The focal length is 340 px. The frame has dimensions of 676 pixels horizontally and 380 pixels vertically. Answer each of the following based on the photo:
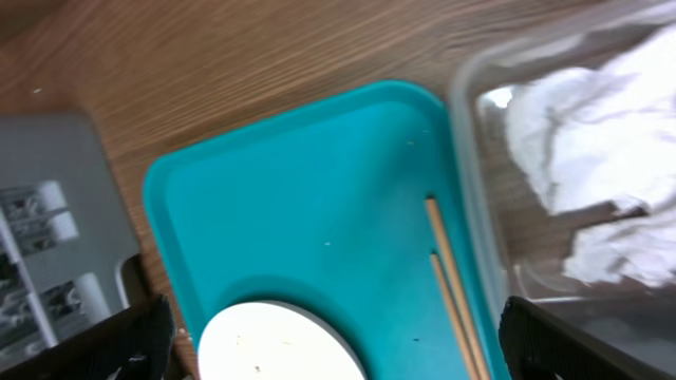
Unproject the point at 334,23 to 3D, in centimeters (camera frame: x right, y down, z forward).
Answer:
(0.0, -12.5, 25.9)

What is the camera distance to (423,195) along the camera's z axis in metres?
0.258

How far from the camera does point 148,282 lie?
389 millimetres

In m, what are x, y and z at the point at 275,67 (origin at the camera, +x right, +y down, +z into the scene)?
(-0.049, -0.100, 0.282)

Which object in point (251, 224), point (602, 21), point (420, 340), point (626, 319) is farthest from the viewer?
point (251, 224)

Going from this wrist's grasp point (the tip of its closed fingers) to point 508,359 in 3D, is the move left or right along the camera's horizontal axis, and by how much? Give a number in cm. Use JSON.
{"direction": "right", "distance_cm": 4.6}

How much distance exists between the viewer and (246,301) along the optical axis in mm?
339

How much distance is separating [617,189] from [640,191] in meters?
0.011

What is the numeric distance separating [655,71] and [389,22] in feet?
0.517

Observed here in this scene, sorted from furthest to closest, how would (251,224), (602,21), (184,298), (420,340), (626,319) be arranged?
(184,298) → (251,224) → (420,340) → (626,319) → (602,21)

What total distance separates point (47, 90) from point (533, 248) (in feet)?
1.673

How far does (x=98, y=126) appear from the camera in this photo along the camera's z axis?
14.40 inches

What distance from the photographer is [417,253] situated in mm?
268

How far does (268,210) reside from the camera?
12.14 inches

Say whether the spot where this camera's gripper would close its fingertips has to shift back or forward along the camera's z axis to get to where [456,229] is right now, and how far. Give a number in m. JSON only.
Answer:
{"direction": "forward", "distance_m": 0.159}

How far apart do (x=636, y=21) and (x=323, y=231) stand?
248 millimetres

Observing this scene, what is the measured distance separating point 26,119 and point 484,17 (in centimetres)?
40.3

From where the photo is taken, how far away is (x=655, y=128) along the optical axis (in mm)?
183

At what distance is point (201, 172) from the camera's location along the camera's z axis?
327 millimetres

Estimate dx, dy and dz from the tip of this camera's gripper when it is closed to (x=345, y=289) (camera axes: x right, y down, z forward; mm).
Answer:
(10, 53, 203)

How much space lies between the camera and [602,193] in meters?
0.206

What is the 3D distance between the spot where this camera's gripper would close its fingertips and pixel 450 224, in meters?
0.182

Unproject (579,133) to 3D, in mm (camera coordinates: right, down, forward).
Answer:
(143, -32, 198)

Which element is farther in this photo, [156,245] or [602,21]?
[156,245]

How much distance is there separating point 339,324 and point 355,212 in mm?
107

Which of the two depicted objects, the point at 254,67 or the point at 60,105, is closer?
the point at 254,67

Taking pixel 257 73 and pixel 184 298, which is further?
pixel 184 298
